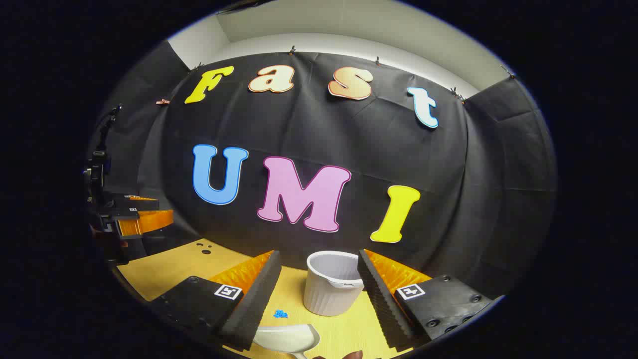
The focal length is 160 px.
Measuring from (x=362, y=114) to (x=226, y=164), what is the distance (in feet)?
2.215

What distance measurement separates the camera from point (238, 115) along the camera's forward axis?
638 millimetres

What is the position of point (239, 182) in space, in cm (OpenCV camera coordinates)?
(-37.4, -0.6, 68.2)

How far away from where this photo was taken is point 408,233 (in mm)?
659

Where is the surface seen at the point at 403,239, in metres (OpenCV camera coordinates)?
(0.413, 0.313, 0.665)

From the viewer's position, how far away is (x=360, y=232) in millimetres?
672

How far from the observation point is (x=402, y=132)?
2.017 feet

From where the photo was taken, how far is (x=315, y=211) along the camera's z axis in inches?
26.12

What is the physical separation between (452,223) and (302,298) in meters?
0.863

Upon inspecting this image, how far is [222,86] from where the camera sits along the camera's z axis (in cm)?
61.1

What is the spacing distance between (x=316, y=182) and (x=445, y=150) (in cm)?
67.2

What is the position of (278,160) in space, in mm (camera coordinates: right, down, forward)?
(-172, -110, 645)

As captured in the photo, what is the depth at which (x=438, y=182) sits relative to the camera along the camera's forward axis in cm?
62.4

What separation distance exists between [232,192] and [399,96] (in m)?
0.966

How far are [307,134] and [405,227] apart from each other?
2.136ft

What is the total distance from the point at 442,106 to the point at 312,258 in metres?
1.052

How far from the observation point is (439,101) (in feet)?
1.907

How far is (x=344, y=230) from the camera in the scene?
2.216ft
